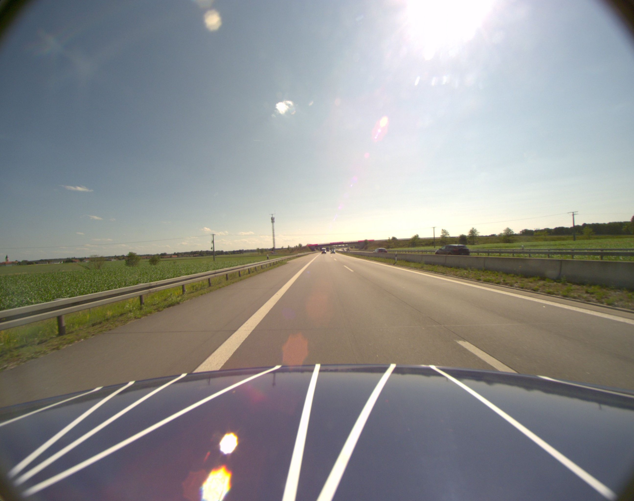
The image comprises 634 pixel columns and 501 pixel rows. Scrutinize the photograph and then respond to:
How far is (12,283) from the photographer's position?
31046 mm

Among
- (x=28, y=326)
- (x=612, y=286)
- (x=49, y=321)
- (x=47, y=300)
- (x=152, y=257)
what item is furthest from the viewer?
(x=152, y=257)

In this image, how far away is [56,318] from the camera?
419cm

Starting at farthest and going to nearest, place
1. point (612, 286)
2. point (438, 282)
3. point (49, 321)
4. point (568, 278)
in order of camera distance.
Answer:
point (438, 282)
point (568, 278)
point (612, 286)
point (49, 321)

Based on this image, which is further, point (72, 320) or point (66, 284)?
point (66, 284)

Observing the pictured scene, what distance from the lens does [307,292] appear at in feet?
28.6

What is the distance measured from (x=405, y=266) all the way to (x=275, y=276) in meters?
10.8

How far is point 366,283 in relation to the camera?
10473 millimetres

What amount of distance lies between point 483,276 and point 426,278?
2.37 metres

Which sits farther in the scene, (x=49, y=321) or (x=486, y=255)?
(x=486, y=255)

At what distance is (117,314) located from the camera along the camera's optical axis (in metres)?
14.3

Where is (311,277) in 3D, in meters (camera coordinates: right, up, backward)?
(-0.38, -1.49, -13.40)

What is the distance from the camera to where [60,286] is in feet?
85.8

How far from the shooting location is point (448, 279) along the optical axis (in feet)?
37.4

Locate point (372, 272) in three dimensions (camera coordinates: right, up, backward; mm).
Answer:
(3679, -1343, -14969)

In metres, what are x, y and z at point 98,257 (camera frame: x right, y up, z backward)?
(-69.77, -1.60, -70.59)

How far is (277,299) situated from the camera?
7783 millimetres

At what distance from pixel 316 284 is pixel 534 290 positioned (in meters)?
8.14

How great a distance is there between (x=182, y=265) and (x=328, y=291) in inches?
2384

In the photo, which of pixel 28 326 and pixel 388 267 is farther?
pixel 388 267

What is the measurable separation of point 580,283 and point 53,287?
41436mm

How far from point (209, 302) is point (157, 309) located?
146 cm

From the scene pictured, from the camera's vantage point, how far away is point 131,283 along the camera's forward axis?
24.5m
